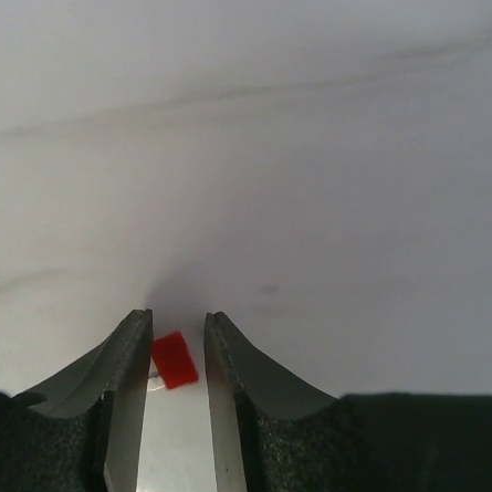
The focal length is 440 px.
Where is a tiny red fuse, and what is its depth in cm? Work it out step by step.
Pixel: (174, 359)
Opposite edges: (164, 337), (182, 384)
Size in the image = √((182 - 164)² + (384 - 337)²) = 50 px
Real size ≈ 1.7 cm
Distance from the camera = focal length × real size / size in the image = 440 × 1.7 / 50 = 15.0 cm
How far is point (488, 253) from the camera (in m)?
0.15
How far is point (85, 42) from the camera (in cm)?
13.8
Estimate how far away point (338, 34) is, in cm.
13.9
